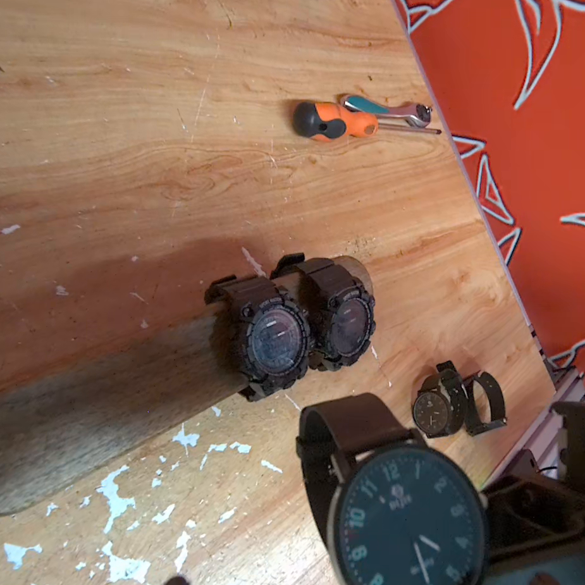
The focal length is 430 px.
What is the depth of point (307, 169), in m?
0.423
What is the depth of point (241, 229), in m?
0.361
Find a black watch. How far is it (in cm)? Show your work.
Location: (338, 302)
Opposite edges: (309, 260), (356, 361)
Apparent size = sqrt((356 - 309)^2 + (361 - 260)^2) = 111 px
Actual size: about 7.1 cm
Depth = focal length * actual size / apparent size = 430 * 7.1 / 111 = 27.5 cm
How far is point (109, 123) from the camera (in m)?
0.312
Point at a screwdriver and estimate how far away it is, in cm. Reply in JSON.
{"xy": [326, 121], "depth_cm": 41.1}
